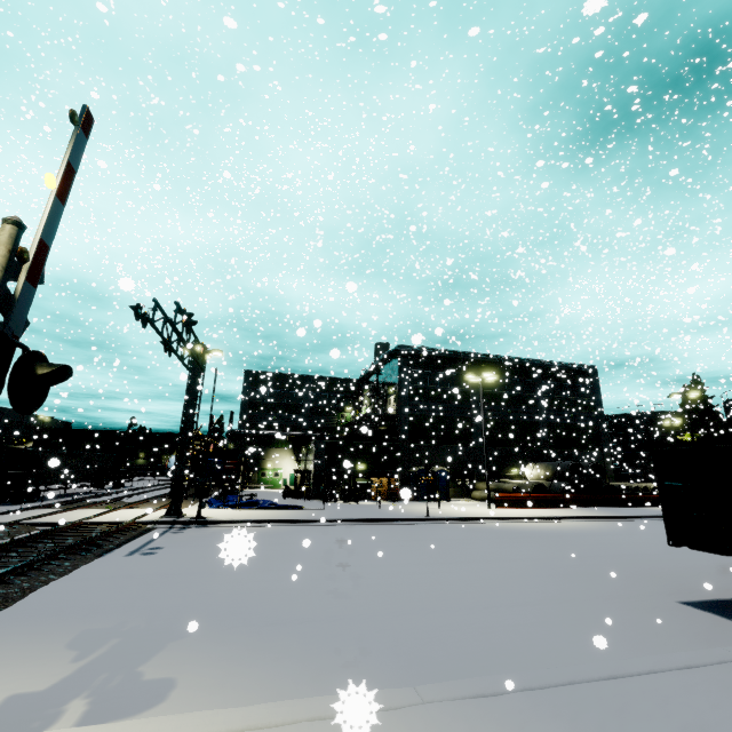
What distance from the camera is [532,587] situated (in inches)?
367

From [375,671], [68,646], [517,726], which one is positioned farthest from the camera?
[68,646]

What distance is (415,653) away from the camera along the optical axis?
5809 millimetres

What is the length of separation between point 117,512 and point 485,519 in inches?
799

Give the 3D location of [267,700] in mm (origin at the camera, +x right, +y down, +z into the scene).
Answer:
(-1234, 4174, 4566)

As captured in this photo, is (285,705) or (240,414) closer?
(285,705)

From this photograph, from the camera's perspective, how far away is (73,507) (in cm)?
2025

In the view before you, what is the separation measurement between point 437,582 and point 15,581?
10.1m

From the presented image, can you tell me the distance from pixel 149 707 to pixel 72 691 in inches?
46.3

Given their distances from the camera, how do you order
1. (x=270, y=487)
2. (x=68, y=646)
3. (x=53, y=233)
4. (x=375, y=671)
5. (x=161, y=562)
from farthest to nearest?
(x=270, y=487), (x=161, y=562), (x=68, y=646), (x=375, y=671), (x=53, y=233)

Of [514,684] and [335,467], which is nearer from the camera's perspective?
[514,684]

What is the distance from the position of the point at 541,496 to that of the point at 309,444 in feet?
72.9

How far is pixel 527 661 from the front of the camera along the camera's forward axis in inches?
222

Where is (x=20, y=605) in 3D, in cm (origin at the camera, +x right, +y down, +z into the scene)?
(-701, 485, 741)

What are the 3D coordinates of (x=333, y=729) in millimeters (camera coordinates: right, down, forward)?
(-328, 3653, 3682)

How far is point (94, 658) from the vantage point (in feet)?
17.9

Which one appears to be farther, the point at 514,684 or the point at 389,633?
the point at 389,633

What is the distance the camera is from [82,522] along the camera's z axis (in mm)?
16375

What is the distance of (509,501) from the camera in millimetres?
26562

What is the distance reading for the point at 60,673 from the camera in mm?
5062

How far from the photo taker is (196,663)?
5363mm

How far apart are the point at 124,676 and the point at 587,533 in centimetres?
1958

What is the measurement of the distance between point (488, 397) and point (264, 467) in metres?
28.6
